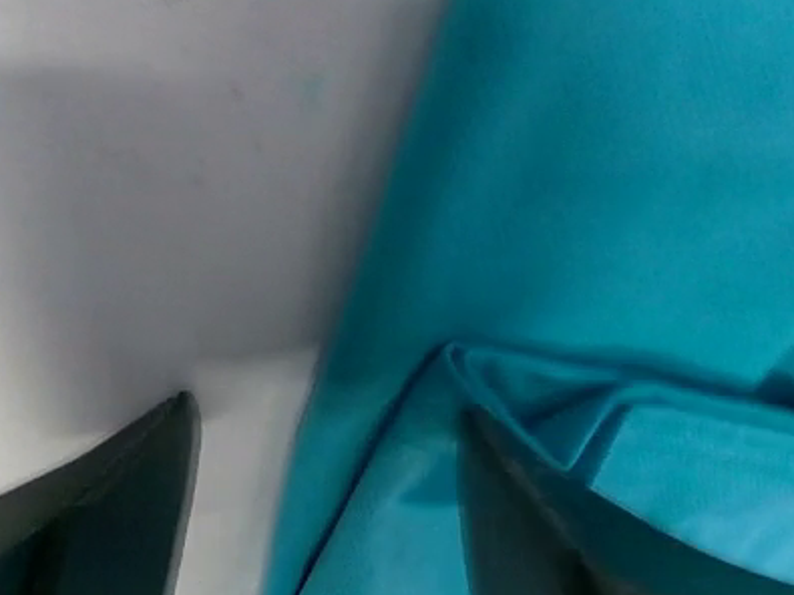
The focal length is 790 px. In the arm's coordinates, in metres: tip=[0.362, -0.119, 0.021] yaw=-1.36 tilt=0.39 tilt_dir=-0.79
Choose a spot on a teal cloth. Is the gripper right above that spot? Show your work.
Teal cloth: pixel (688, 234)
Going straight down, the gripper lands at: (311, 390)
Gap right in the picture ≈ 0.074 m
Gap up in the picture ≈ 0.026 m
Picture right, in the arm's axes = (cos(yaw), sin(yaw)) = (cos(-1.36), sin(-1.36)) = (0.209, -0.978)
Picture up, in the arm's axes = (-sin(yaw), cos(yaw)) = (0.978, 0.209)
Move = gap right × picture right + gap up × picture up = 0.074 × (0.209, -0.978) + 0.026 × (0.978, 0.209) = (0.041, -0.067) m
Target = tip + move = (0.362, -0.119) + (0.041, -0.067) = (0.403, -0.186) m
Distance to move = √(0.041² + (-0.067)²) = 0.079 m
Lined up (within 0.02 m)? 0.079 ≥ 0.02, so no
